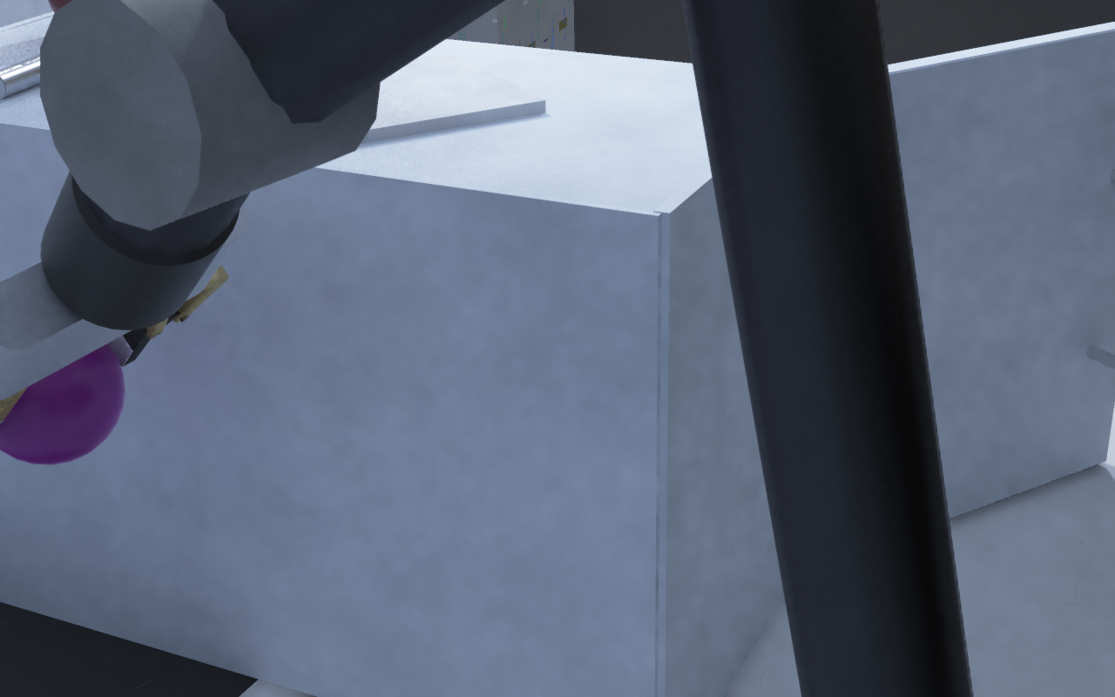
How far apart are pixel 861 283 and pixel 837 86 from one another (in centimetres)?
5.4

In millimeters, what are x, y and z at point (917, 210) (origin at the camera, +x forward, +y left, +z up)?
(865, -197, 75)

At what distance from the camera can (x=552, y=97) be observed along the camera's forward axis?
0.790 m

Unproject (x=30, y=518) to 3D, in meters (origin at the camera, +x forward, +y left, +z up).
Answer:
(0.875, 0.291, -0.094)

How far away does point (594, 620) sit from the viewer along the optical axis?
0.727 meters

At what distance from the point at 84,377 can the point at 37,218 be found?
130 millimetres

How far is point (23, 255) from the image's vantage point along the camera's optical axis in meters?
0.797

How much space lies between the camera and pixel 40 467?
85.5 cm

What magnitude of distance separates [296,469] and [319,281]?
105 mm

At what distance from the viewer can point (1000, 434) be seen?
97.0 centimetres

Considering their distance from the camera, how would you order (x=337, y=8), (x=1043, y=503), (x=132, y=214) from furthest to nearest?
(x=1043, y=503), (x=132, y=214), (x=337, y=8)

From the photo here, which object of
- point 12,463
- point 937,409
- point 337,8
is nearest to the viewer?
point 337,8

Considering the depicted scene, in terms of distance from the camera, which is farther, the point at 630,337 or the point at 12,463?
the point at 12,463

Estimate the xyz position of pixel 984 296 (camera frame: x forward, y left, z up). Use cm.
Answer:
(91.8, -24.7, 3.0)

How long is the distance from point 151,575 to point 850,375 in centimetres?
52.4

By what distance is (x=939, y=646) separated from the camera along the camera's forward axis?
1.519 feet

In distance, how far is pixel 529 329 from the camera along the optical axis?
68.0cm

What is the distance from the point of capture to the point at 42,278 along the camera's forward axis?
1.874 feet

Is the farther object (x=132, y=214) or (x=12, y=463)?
(x=12, y=463)

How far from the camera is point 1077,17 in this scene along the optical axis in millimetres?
1401

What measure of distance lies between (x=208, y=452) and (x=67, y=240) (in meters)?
0.273

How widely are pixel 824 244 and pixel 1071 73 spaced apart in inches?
20.81
